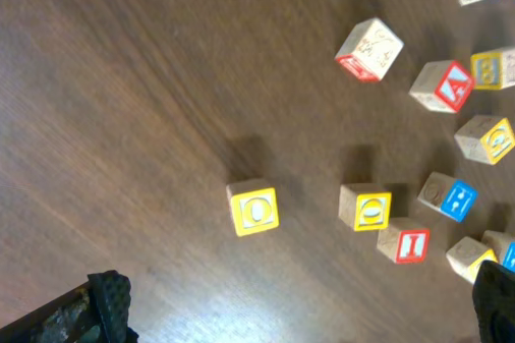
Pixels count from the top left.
distance from fingertips to the wooden cube @ x=487, y=140 (mm) = 256
